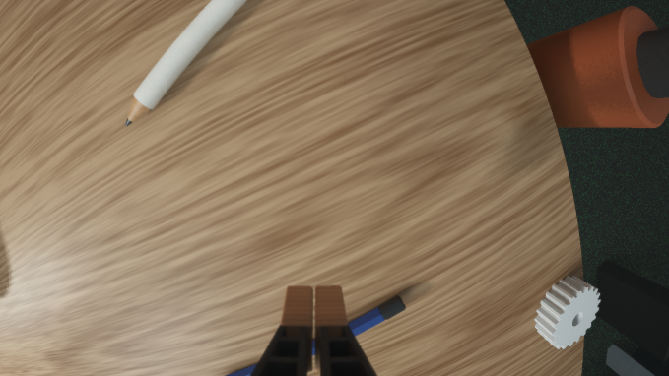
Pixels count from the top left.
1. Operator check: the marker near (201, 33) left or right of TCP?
left
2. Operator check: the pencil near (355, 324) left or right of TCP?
right
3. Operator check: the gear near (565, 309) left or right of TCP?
right
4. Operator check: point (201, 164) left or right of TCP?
left
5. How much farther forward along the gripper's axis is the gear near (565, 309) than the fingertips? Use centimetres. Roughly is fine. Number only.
3
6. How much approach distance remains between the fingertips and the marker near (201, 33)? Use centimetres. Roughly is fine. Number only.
4
